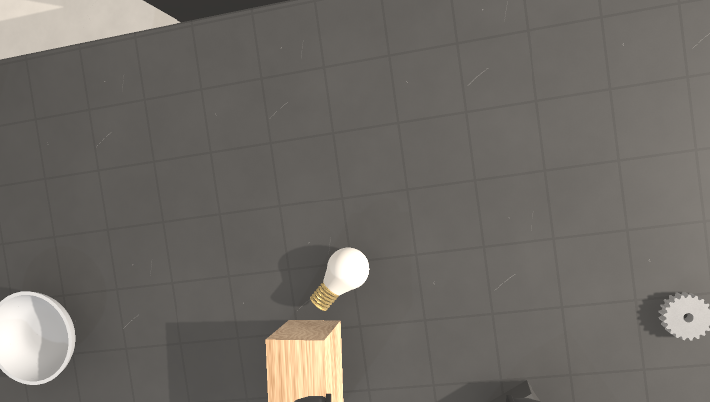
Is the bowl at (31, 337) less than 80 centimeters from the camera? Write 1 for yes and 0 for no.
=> 1
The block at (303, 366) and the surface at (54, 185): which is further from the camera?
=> surface at (54, 185)
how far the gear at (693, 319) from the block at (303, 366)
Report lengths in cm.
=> 27.6
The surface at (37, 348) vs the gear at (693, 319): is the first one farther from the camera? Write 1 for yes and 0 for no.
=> 1
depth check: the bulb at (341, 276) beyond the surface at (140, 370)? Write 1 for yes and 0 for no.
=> 0
